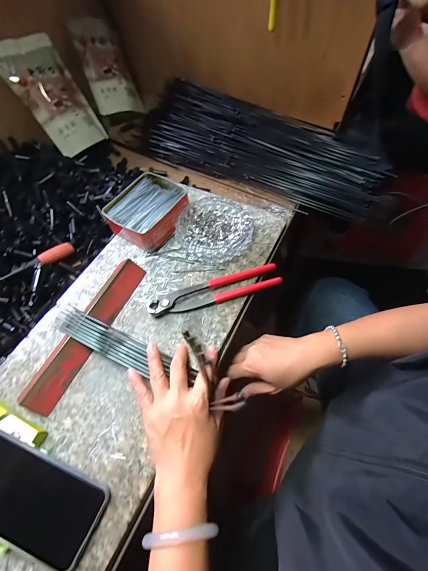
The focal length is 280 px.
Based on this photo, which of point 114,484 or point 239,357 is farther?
point 239,357

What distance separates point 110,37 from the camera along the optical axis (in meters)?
0.670

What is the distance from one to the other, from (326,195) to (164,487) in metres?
0.502

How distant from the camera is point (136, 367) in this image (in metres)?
0.351

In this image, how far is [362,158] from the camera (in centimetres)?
53.7

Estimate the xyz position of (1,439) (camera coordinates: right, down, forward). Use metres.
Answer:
(-0.231, 0.167, 0.299)

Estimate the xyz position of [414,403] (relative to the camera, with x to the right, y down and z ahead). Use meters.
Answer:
(0.184, 0.108, 0.252)

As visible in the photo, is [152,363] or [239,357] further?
[239,357]

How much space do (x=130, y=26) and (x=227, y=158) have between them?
1.479ft

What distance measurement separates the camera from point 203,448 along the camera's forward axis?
0.284 meters

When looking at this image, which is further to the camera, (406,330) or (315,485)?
(406,330)

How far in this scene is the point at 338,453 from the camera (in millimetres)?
306

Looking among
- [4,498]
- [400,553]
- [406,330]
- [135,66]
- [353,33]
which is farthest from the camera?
[135,66]

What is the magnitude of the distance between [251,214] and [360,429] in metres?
0.359

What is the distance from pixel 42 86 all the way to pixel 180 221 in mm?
420

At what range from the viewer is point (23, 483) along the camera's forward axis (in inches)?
11.23

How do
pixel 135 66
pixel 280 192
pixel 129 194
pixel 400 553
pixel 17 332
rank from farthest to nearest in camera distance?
pixel 135 66 > pixel 280 192 > pixel 129 194 > pixel 17 332 > pixel 400 553

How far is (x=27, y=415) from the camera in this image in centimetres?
34.3

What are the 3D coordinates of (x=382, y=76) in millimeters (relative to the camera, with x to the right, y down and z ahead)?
(529, -655, 865)

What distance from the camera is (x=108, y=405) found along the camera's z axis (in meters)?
0.344

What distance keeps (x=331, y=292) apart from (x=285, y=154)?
29.6cm

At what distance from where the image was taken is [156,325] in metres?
0.397

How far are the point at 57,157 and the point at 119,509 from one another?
0.618m
